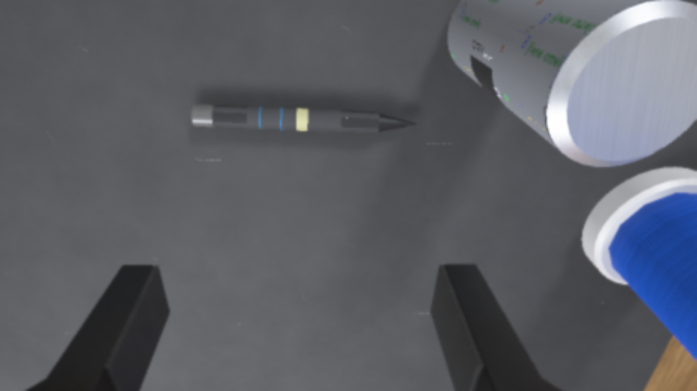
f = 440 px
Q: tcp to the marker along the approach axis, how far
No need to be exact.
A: 7 in
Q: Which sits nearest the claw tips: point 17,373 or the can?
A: the can
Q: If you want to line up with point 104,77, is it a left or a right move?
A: left
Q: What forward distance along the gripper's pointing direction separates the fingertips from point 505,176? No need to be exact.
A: 7 in
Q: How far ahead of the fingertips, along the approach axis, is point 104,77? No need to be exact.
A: 7 in
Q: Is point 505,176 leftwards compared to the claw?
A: nope
